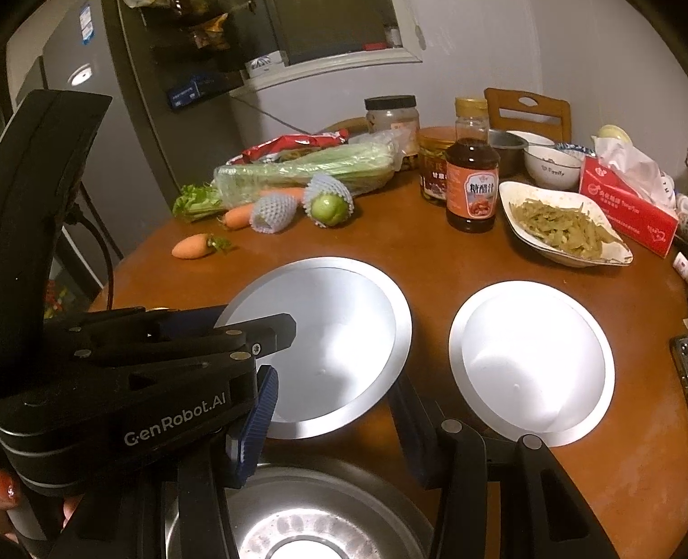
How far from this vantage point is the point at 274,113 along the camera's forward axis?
116.5cm

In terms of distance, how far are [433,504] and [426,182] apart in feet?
1.167

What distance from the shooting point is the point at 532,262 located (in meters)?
0.245

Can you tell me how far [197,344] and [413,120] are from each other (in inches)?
19.09

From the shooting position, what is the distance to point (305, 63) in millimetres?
989

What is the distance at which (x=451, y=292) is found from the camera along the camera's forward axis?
0.236m

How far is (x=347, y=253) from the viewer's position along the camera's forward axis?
306 mm

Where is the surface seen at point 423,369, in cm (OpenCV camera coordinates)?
(5.7, 6.3, 18.6)

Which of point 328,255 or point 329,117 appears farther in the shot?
point 329,117

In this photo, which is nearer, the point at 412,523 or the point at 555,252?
the point at 412,523

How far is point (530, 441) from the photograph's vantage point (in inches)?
2.47

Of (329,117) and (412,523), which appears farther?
(329,117)

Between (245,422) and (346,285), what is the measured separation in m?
0.106

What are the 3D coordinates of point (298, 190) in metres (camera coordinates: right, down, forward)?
(-0.063, -0.127, 0.380)

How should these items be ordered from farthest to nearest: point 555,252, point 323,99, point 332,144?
point 323,99, point 332,144, point 555,252

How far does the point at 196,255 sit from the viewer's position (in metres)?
0.356

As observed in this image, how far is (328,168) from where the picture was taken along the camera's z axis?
36.1 centimetres

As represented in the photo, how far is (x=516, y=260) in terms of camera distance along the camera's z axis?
0.827ft

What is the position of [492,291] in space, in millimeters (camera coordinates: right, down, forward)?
(94, 6, 158)

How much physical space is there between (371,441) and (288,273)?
11.8cm

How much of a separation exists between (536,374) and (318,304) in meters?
0.158

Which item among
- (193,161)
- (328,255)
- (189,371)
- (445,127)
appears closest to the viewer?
(189,371)

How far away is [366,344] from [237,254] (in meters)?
0.254
